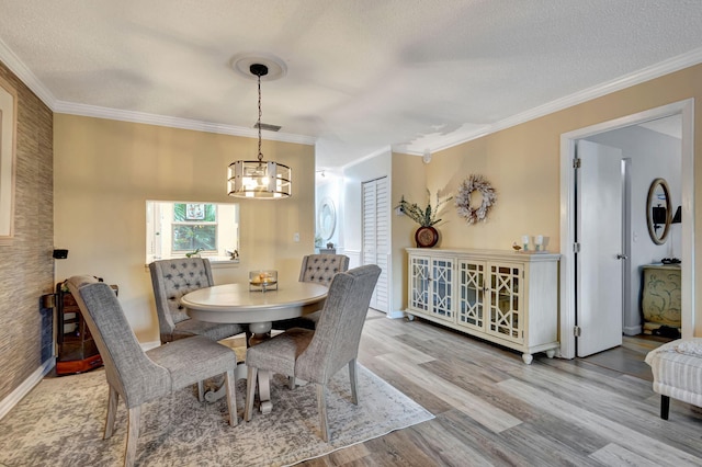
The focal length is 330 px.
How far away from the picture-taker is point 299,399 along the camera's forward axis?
93.5 inches

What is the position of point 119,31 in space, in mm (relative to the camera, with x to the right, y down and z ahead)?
(-1423, -1241, 2027)

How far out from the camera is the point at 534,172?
3443 millimetres

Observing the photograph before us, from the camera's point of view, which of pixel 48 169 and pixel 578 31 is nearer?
pixel 578 31

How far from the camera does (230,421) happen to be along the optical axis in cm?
203

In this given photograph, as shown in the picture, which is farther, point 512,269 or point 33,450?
point 512,269

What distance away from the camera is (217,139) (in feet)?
12.3

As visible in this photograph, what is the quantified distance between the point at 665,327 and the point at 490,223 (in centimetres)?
232

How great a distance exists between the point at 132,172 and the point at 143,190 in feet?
0.65

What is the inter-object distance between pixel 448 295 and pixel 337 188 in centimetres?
325

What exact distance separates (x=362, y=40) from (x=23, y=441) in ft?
10.3

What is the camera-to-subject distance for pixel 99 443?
1865 mm

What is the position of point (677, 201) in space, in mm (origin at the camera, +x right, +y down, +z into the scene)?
(4177, -414, 4230)

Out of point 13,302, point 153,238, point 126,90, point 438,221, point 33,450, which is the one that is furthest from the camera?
point 438,221

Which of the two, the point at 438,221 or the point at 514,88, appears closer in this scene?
the point at 514,88

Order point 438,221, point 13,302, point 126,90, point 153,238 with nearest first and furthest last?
point 13,302, point 126,90, point 153,238, point 438,221

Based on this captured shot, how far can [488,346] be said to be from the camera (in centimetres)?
347

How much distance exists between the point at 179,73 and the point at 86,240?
6.25 feet

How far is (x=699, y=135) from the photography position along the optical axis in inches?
92.1

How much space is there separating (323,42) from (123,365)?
2.18 meters

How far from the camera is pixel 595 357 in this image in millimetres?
3166

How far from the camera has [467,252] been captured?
11.7ft

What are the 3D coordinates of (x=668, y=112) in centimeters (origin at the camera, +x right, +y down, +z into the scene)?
(240, -92, 250)
